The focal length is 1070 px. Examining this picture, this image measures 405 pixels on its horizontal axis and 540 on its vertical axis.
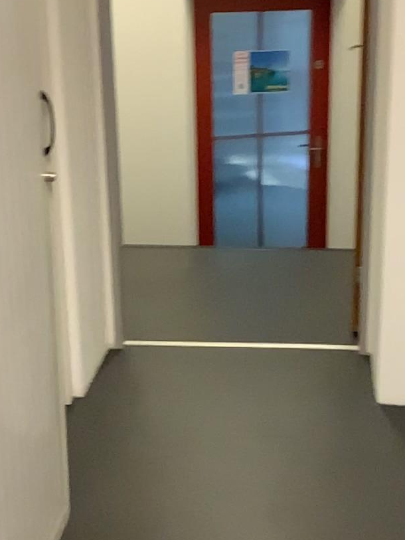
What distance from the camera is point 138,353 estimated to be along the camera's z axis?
3973 mm

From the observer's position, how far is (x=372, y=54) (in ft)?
11.9

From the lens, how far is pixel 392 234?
3332 millimetres

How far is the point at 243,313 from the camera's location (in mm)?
4297

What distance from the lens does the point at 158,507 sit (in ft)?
9.58

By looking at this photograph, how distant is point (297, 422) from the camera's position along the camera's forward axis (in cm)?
340

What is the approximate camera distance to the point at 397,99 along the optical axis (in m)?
3.22
